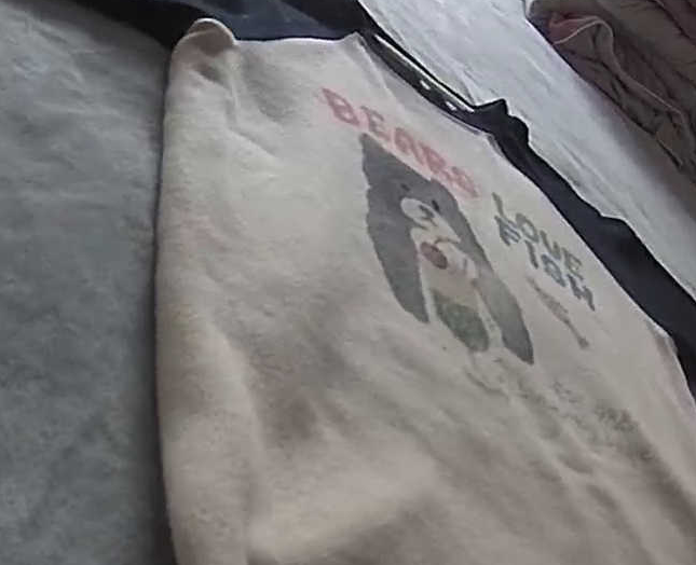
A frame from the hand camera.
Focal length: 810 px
Compared with the surface at (208, 261), is the surface at (606, 477) closer to the camera?
1) Yes
2) No
2)

Find the real distance, not the image one, between the surface at (606, 477) and the surface at (291, 504).
1) 12cm
2) 19cm
2)

Estimate the camera's range to the surface at (530, 112).
1) 115cm
2) 71cm
2)

Which is closer: the surface at (291, 504), the surface at (636, 548)?
1) the surface at (291, 504)
2) the surface at (636, 548)
1)

Depth-wise, which is further back, the surface at (49, 87) or the surface at (586, 225)?
1) the surface at (586, 225)
2) the surface at (49, 87)
1)

Any idea how far the surface at (208, 261) is from the surface at (586, 225)?
1) 40cm
2) 76cm
1)

